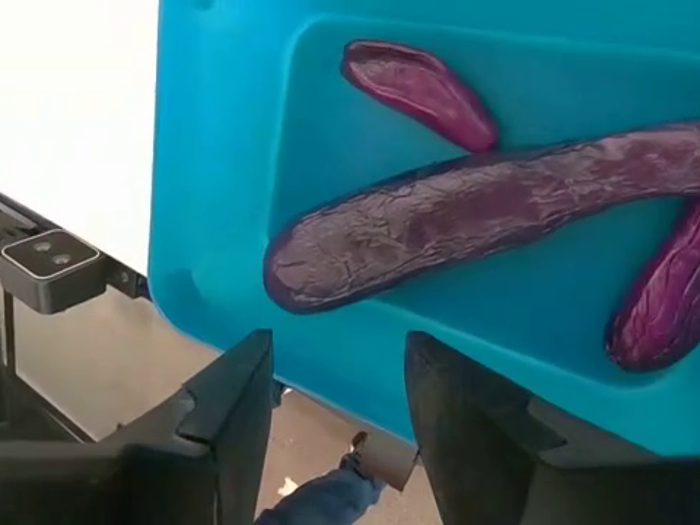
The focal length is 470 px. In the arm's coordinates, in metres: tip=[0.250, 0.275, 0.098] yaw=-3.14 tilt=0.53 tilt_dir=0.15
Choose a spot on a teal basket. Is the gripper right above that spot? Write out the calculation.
Teal basket: pixel (277, 139)
Spot straight below the gripper: (423, 253)
Gap right in the picture ≈ -0.079 m
Gap up in the picture ≈ 0.026 m
Picture right, in the arm's axes = (cos(yaw), sin(yaw)) = (cos(-3.14), sin(-3.14)) = (-1.000, -0.002)
Picture up, in the arm's axes = (-sin(yaw), cos(yaw)) = (0.002, -1.000)
Move = gap right × picture right + gap up × picture up = -0.079 × (-1.000, -0.002) + 0.026 × (0.002, -1.000) = (0.079, -0.026) m
Target = tip + move = (0.250, 0.275) + (0.079, -0.026) = (0.329, 0.249) m
Length of the move = √(0.079² + (-0.026)²) = 0.083 m
Lined up (within 0.02 m)? 0.083 ≥ 0.02, so no
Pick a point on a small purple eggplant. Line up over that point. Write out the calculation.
Small purple eggplant: pixel (656, 328)
Spot straight below the gripper: (423, 253)
Gap right in the picture ≈ 0.071 m
Gap up in the picture ≈ -0.017 m
Picture right, in the arm's axes = (cos(yaw), sin(yaw)) = (cos(-3.14), sin(-3.14)) = (-1.000, -0.002)
Picture up, in the arm's axes = (-sin(yaw), cos(yaw)) = (0.002, -1.000)
Move = gap right × picture right + gap up × picture up = 0.071 × (-1.000, -0.002) + (-0.017) × (0.002, -1.000) = (-0.071, 0.017) m
Target = tip + move = (0.250, 0.275) + (-0.071, 0.017) = (0.179, 0.292) m
Length of the move = √((-0.071)² + 0.017²) = 0.073 m
Lined up before moving (within 0.02 m)? 0.073 ≥ 0.02, so no
